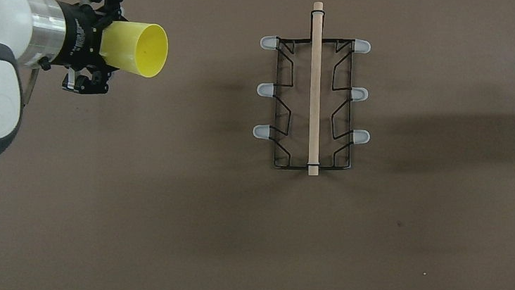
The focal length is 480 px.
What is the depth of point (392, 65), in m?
0.870
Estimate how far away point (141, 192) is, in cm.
84.2
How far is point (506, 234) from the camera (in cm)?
83.5
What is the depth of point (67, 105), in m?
0.850
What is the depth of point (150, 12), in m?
0.880
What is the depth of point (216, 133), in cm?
85.1
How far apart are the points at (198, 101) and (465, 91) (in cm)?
47.4
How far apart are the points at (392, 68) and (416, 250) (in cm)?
32.1
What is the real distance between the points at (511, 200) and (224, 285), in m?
0.518
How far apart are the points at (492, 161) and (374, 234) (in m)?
0.242
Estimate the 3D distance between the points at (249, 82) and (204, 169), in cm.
17.3
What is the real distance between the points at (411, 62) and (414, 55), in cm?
1.3
